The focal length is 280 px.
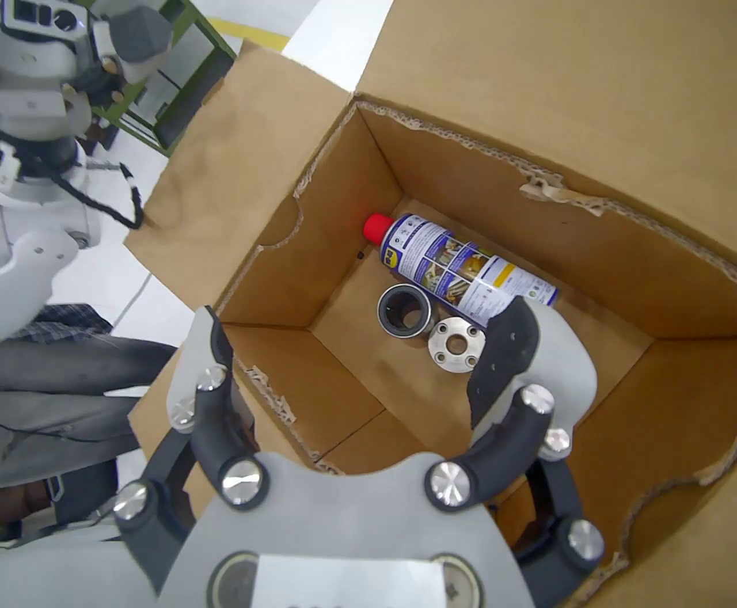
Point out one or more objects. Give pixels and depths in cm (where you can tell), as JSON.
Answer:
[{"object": "black ring", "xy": [403, 311]}, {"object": "round metal flange", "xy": [455, 345], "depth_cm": 28.8}, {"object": "blue-and-white spray can", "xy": [461, 269], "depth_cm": 24.4}]

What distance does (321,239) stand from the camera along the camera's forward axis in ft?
0.916

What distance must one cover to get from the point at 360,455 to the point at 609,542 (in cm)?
16.0

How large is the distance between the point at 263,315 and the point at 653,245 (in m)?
0.305

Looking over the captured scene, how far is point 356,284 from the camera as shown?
358 mm

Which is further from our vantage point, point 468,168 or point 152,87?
point 152,87

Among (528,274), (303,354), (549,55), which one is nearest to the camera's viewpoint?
(549,55)

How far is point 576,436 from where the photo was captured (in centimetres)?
23.2

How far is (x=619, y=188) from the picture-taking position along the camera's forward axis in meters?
0.128

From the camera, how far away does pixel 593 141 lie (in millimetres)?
136

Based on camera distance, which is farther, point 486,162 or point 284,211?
point 284,211

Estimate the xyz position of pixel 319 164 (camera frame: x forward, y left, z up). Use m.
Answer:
(0.219, 0.032, 0.102)

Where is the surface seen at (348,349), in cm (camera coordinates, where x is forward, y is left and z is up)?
(34.8, 1.4, -7.2)

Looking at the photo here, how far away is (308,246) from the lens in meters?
0.271

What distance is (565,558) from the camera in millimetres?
52

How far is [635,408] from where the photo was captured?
0.611 ft

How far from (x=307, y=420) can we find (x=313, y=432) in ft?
0.036

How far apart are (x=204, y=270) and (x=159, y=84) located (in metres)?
1.786
